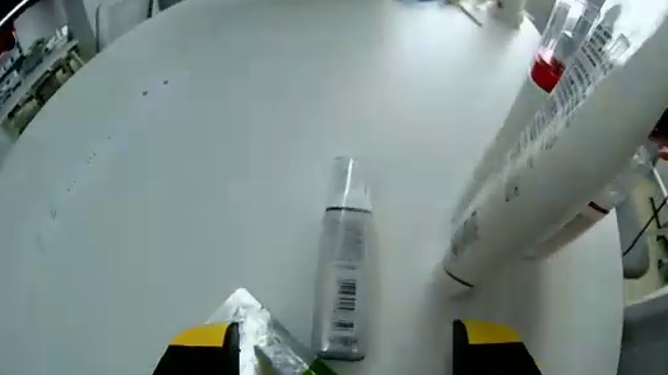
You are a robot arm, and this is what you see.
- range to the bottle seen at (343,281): 13.4 cm
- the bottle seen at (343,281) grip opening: 2.5 cm
